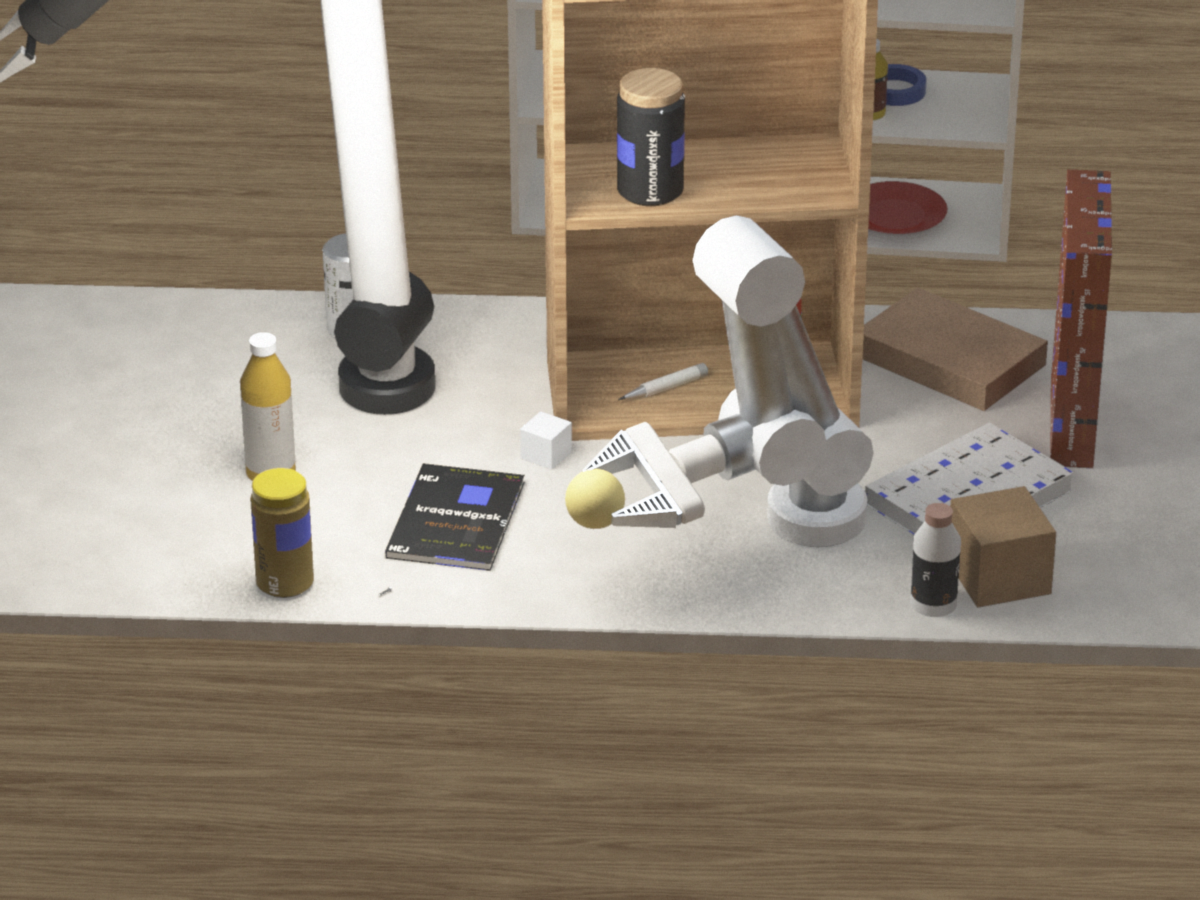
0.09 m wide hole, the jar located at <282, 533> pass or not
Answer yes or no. Yes
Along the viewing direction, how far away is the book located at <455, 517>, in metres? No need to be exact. 4.3 m
